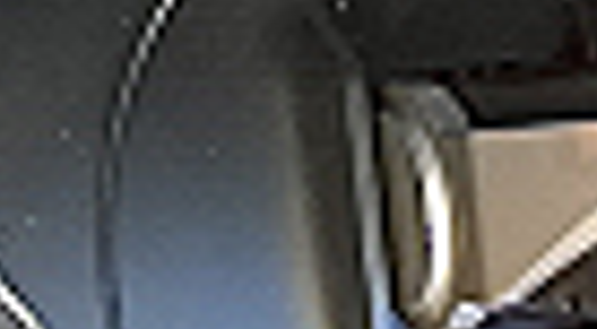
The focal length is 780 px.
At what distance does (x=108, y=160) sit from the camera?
39.0cm

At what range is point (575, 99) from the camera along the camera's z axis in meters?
0.372

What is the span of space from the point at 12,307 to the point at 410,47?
26.6 cm

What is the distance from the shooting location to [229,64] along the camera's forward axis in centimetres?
41.3

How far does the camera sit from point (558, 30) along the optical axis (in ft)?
1.652

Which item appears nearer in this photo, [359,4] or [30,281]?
[30,281]

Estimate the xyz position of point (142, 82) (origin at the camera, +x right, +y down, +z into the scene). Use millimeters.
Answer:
(-81, -43, 400)

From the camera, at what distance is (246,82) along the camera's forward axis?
41.4 centimetres

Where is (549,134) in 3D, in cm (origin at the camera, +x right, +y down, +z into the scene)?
(9.1, -1.1, 28.5)

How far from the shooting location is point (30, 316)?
0.372m

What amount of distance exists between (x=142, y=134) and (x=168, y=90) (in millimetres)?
27

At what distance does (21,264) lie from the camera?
0.373 m

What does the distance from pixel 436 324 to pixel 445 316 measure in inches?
0.50

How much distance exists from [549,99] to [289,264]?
0.497ft

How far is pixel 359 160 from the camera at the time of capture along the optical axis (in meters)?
0.388

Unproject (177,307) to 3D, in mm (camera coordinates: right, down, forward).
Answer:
(-61, 71, 390)

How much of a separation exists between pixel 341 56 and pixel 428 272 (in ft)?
0.384

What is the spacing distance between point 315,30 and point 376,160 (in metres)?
0.086

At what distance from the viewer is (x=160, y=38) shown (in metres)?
0.405
